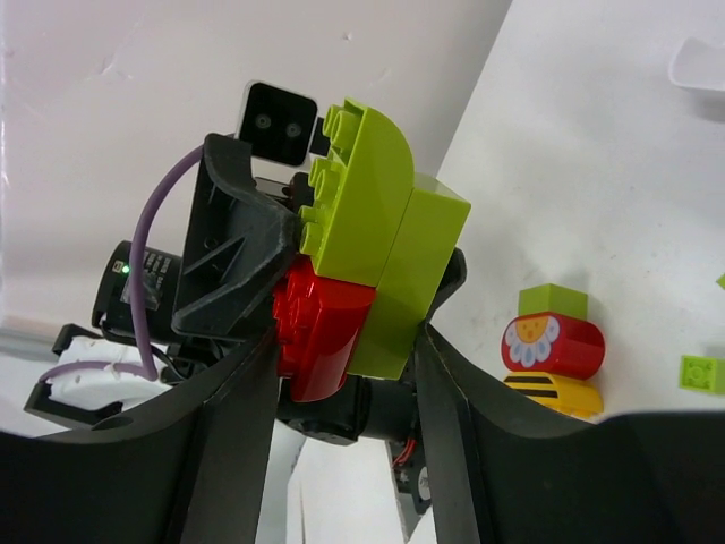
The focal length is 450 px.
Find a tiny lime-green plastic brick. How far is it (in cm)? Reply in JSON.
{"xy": [549, 297], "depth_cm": 28.6}
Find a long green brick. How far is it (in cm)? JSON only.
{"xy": [436, 212], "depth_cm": 12.9}
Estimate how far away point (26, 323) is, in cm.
67.8
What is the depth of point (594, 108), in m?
0.335
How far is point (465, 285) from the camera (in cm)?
46.2
